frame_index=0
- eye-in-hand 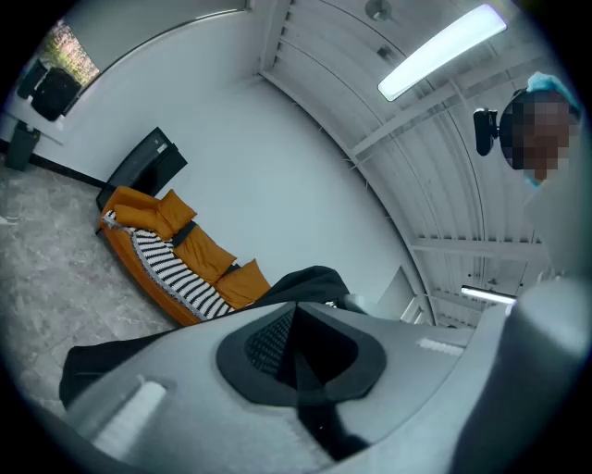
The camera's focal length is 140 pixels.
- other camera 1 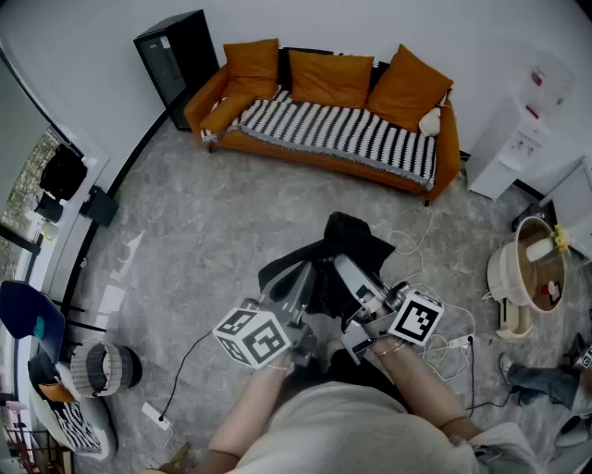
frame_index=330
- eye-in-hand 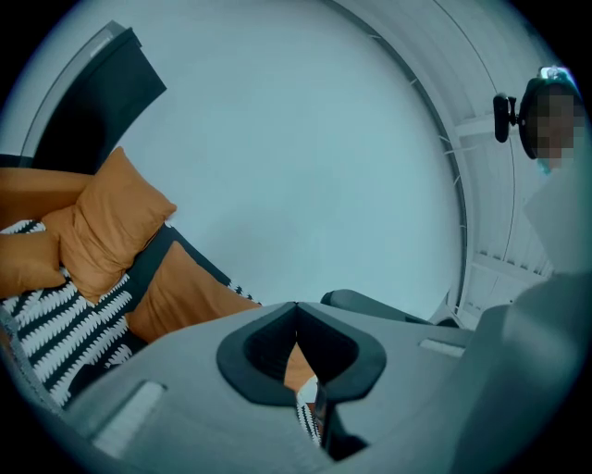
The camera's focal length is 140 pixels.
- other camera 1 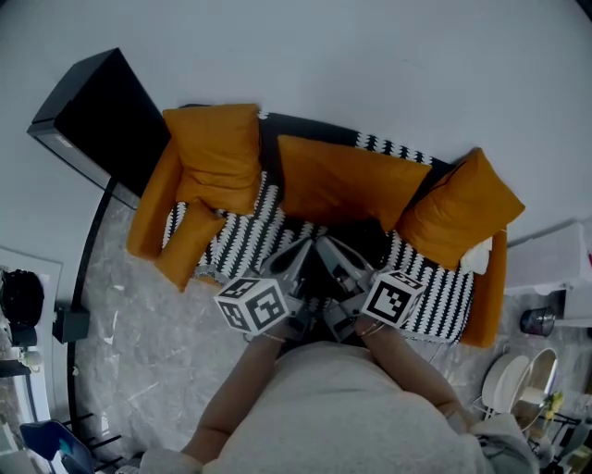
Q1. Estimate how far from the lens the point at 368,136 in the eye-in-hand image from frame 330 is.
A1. 0.69m.

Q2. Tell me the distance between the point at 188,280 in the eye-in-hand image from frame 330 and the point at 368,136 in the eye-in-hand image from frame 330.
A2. 1.14m.

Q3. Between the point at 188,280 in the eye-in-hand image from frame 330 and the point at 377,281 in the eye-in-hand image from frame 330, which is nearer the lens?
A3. The point at 188,280 in the eye-in-hand image from frame 330.

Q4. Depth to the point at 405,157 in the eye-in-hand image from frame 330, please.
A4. 0.79m.

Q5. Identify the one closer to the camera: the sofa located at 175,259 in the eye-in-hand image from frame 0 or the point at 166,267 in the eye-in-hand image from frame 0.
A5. The point at 166,267 in the eye-in-hand image from frame 0.

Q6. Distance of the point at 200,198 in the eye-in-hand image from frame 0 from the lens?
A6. 1.39m.

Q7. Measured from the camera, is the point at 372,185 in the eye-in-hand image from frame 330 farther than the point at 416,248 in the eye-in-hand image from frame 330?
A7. No.

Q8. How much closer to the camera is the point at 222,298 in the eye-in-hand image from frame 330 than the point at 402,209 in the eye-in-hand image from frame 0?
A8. 1.56m.

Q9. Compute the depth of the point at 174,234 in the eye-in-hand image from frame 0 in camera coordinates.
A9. 1.16m.

